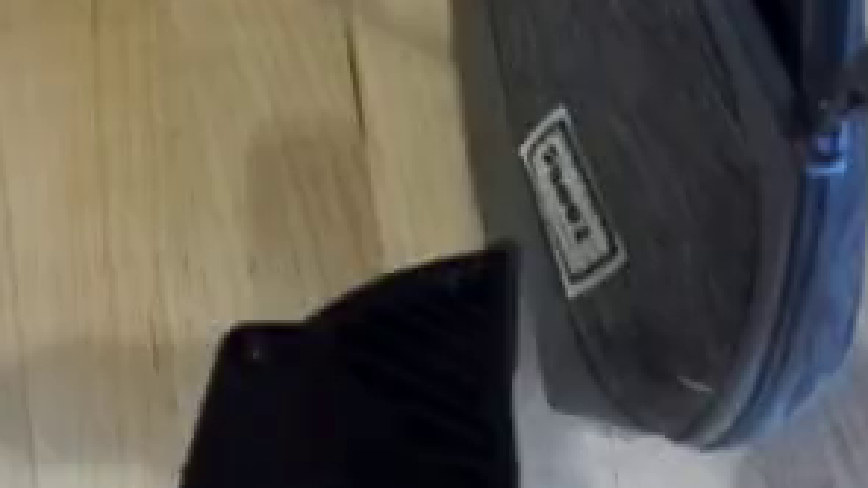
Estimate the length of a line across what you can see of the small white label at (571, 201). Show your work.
Actual span ≈ 3.9 cm
Edge pixels: (544, 117), (598, 282)
Span in the image = √((598 − 544)² + (282 − 117)²) = 174 px
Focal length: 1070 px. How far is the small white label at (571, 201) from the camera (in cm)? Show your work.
Distance from the camera = focal length × actual span ÷ span in the image = 1070 × 3.9 ÷ 174 = 24.0 cm
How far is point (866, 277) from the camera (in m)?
0.31
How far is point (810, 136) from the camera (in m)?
0.17
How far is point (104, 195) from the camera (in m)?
0.28
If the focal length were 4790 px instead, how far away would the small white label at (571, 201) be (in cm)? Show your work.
Distance from the camera = focal length × actual span ÷ span in the image = 4790 × 3.9 ÷ 174 = 107.4 cm
